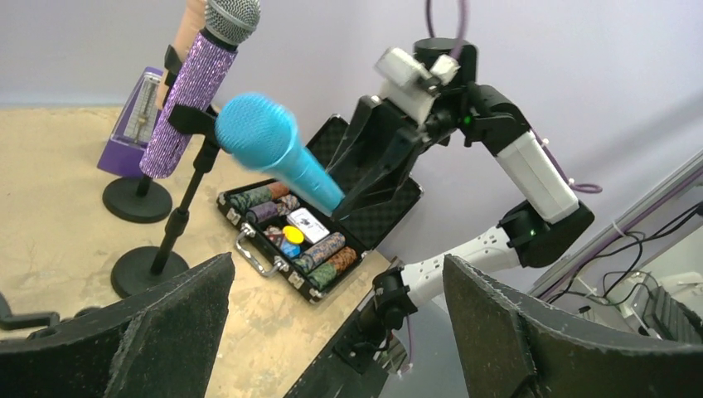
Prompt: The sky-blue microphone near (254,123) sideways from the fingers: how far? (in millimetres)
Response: Left by 57mm.

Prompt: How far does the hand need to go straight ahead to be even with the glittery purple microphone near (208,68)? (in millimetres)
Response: 263mm.

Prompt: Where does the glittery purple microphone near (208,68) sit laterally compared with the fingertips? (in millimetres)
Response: Left by 143mm.

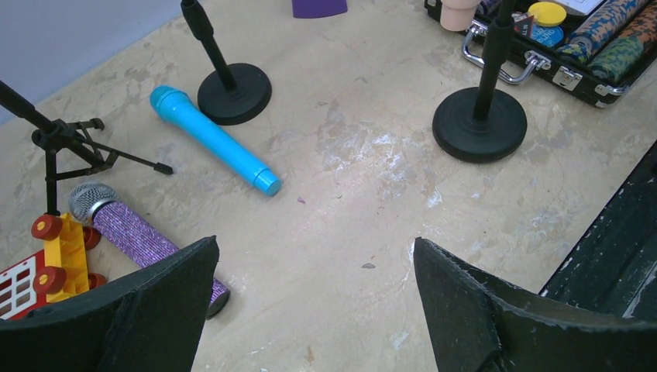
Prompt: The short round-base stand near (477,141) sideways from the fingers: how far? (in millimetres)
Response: Right by 181mm.

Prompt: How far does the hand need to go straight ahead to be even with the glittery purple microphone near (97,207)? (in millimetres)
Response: 159mm.

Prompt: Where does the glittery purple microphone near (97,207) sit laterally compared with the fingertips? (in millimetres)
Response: Left by 266mm.

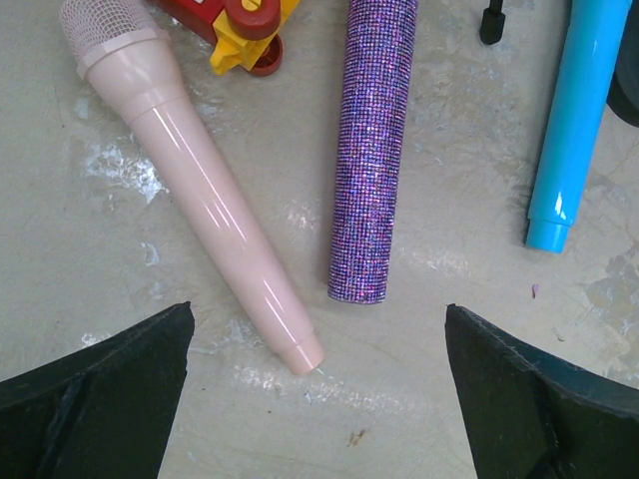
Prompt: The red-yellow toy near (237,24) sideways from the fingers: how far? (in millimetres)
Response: Left by 42mm.

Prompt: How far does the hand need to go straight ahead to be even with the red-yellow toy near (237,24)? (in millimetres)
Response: 134mm.

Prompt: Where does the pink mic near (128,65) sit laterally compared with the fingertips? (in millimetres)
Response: Left by 95mm.

